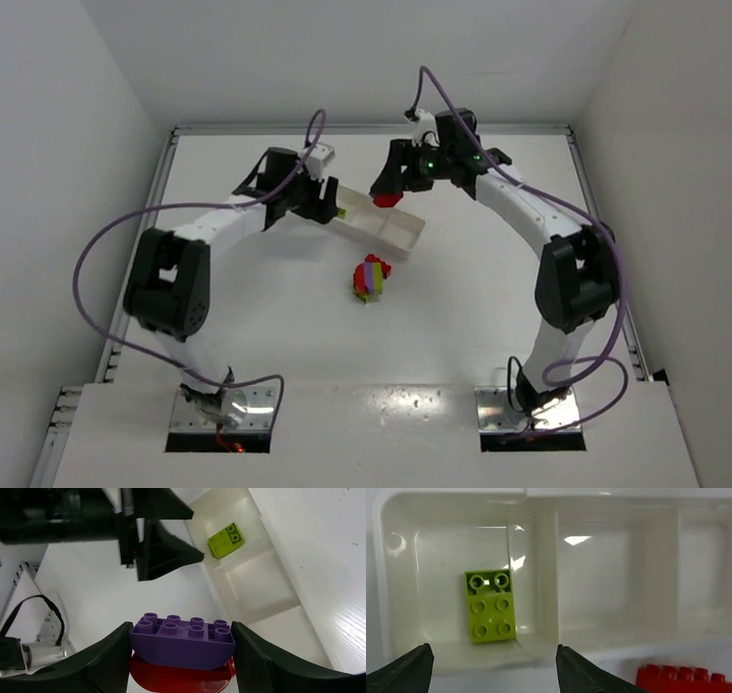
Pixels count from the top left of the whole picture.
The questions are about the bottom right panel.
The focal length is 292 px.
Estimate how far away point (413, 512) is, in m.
0.168
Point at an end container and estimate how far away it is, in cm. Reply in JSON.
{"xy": [407, 602], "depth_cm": 18.2}
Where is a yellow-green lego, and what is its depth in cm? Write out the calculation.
Pixel: (492, 606)
Edges: (487, 570), (493, 642)
Apparent size = √((493 - 487)² + (642 - 570)²) = 72 px
Actual size ≈ 4.8 cm
Depth = focal length · actual size / apparent size = 292 · 4.8 / 72 = 19.5 cm
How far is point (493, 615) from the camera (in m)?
0.195
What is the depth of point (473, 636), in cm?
19.5
